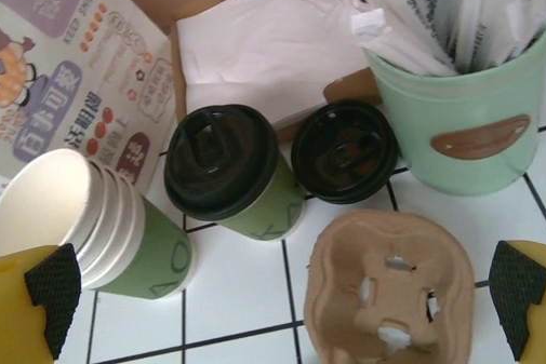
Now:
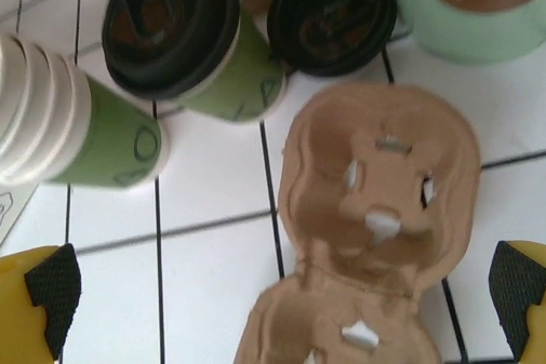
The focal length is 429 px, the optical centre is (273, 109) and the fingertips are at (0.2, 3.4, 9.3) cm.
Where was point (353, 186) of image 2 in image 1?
[366, 300]
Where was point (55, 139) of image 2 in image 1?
[117, 250]
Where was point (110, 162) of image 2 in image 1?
[151, 273]
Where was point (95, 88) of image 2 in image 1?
[148, 207]
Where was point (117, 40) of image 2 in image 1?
[178, 169]
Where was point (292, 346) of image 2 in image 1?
out of view
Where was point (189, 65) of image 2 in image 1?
[238, 192]
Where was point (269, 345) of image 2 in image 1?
out of view
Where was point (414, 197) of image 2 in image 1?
[421, 311]
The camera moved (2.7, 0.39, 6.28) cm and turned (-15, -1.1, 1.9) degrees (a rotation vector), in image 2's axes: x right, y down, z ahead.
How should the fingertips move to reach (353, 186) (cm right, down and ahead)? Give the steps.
In image 1: (366, 300)
Lens distortion: small, but the shift is too small to rely on once the turn is undone
Depth by eye ≈ 27.3 cm
Right of the camera = (x - centre x) * depth / focal length = (353 - 273) * 27.3 / 429 = 5.1 cm
Down from the camera = (y - centre y) * depth / focal length = (186 - 109) * 27.3 / 429 = 4.9 cm
From the fingertips = (right, down, depth) - fingertips = (5.1, 4.9, 27.3) - (0.2, 3.4, 9.3) = (4.9, 1.5, 18.0) cm
If I closed now, would that point be between the fingertips? no
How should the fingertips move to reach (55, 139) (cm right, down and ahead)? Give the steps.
In image 1: (117, 250)
Lens distortion: small
Corrected for the turn = (117, 250) rotated by (15, 1.1, -1.9) degrees = (136, 137)
Disparity in x = 136 - 55 = 81 px
Pixels from centre = 136 - 273 = -137 px
Depth = (focal length * move right - pixels from centre * move ahead) / disparity = (429 * 2.7 - (-137) * 6.28) / 81 = (1158.3 - (-860.36)) / 81 = 2018.66 / 81 = 24.9 cm
Right of the camera ≈ -12.8 cm
Down from the camera ≈ 1.8 cm
From the fingertips = (right, down, depth) - fingertips = (-12.8, 1.8, 24.9) - (0.2, 3.4, 9.3) = (-13.0, -1.6, 15.6) cm
If I closed now, would that point be between the fingertips? no
